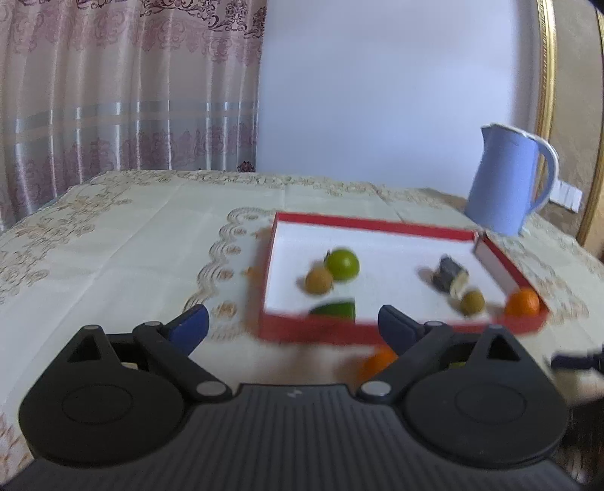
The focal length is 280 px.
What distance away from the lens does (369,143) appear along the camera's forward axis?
1129 millimetres

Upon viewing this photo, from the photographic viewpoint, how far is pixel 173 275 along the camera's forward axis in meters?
0.277

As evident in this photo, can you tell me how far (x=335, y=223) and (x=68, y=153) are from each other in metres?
0.769

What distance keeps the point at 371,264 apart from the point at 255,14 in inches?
52.41

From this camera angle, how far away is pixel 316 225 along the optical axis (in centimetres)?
36.5

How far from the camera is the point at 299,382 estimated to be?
0.182 m

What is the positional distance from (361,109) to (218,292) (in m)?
1.075

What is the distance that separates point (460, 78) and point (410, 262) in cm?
98.7

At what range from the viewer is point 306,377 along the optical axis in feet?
0.615

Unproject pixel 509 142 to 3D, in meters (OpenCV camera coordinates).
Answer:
(0.445, -0.202, 0.434)

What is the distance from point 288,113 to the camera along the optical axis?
1203mm

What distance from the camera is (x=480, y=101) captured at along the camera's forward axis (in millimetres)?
851

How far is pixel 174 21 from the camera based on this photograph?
0.663 m

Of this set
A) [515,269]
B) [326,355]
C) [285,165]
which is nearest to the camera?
[326,355]

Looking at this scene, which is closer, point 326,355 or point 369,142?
point 326,355

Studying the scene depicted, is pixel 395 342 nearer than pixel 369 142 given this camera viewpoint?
Yes

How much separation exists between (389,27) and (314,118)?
1.788 ft

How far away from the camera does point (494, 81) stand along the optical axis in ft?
2.551

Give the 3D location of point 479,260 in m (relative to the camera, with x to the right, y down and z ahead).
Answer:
(0.281, 0.032, 0.362)

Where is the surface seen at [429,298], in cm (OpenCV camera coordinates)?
(14.8, 6.4, 28.1)

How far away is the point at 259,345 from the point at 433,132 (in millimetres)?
1127

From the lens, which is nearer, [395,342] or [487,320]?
[395,342]

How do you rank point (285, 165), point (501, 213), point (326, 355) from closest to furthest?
point (326, 355), point (501, 213), point (285, 165)
